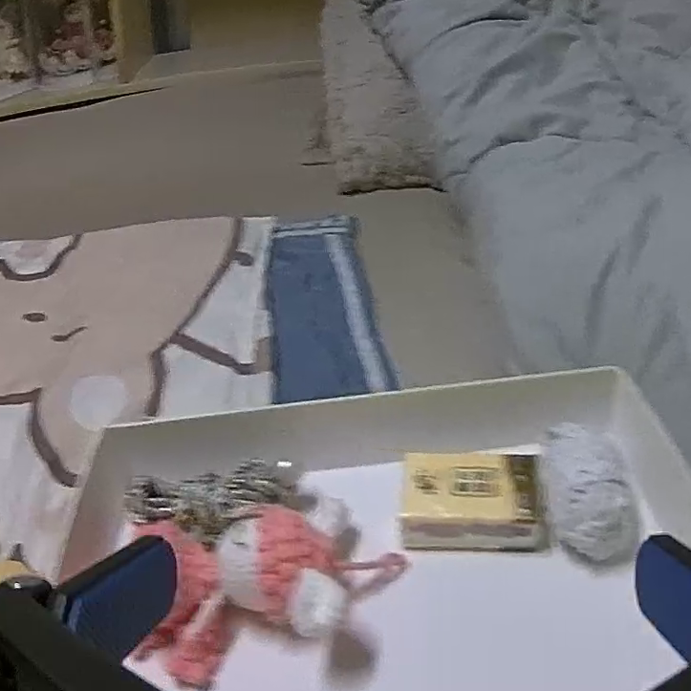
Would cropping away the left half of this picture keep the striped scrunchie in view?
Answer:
No
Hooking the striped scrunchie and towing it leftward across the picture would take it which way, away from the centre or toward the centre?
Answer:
Away from the centre
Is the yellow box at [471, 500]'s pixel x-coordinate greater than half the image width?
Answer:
Yes
